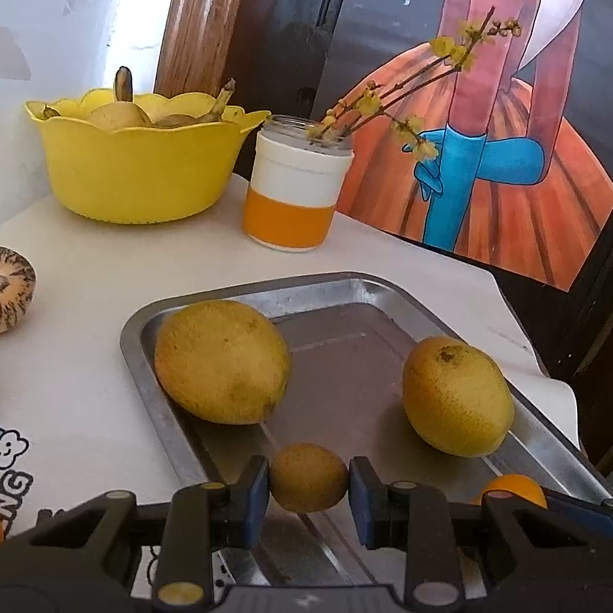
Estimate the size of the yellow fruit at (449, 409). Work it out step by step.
True size ≈ 5.2 cm
Edges: (432, 445), (479, 350)
Size in the image = sqrt((479 - 432)^2 + (445 - 350)^2) = 106 px
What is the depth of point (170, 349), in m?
0.183
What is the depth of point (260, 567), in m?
0.140
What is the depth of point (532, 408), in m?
0.243
